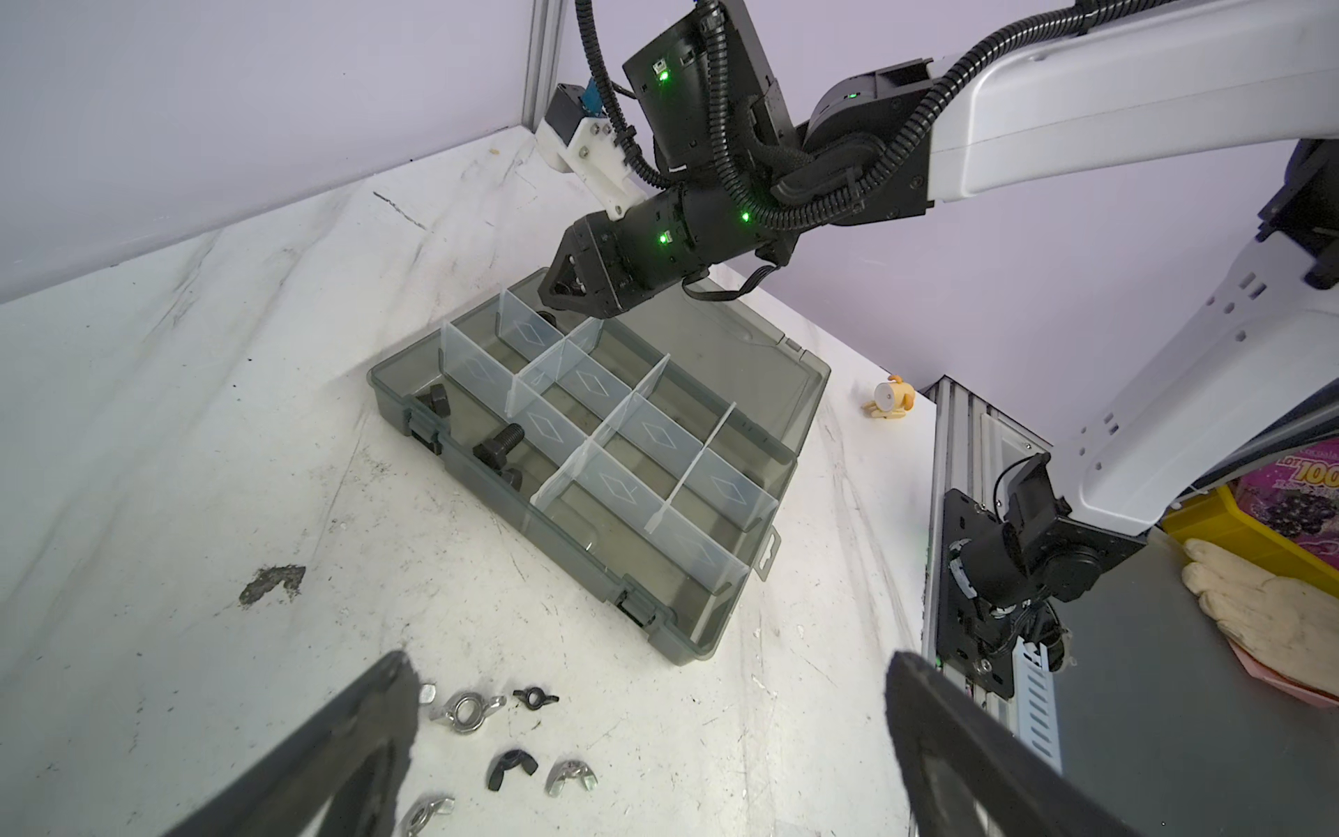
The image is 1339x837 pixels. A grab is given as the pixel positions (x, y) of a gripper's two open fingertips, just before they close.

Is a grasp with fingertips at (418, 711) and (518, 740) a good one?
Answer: No

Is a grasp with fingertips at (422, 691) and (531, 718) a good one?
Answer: Yes

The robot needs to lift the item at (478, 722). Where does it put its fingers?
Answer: [[430, 686], [524, 724]]

